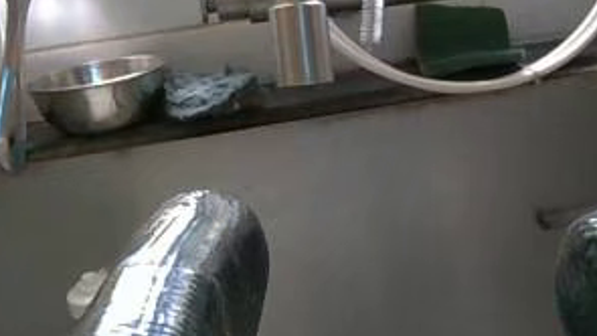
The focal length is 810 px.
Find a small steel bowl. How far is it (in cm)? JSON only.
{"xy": [96, 96], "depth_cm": 47.9}
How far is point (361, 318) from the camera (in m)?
0.554
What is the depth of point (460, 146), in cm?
52.7
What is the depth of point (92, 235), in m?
0.503
